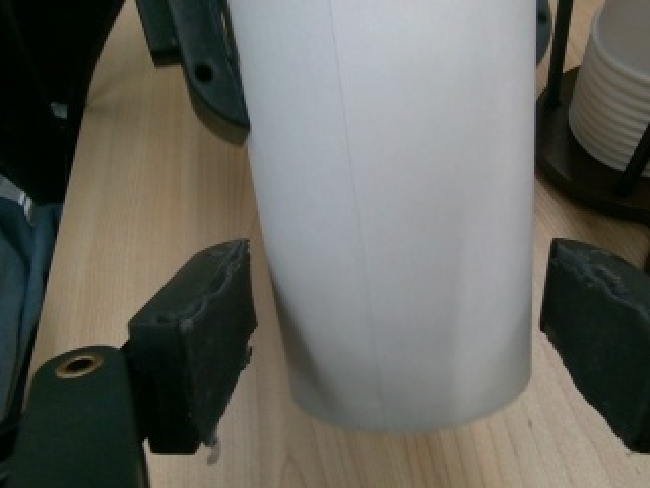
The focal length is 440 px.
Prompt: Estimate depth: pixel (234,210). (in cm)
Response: It's about 25.6 centimeters away.

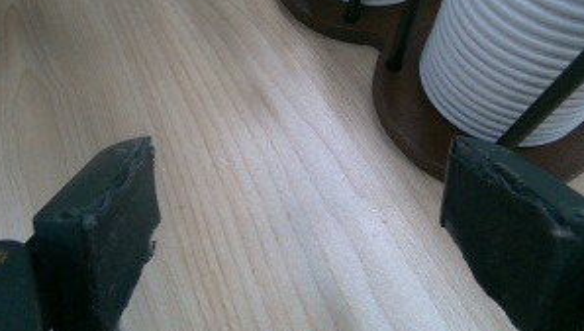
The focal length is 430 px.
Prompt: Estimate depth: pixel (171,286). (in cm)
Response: It's about 17.4 centimeters away.

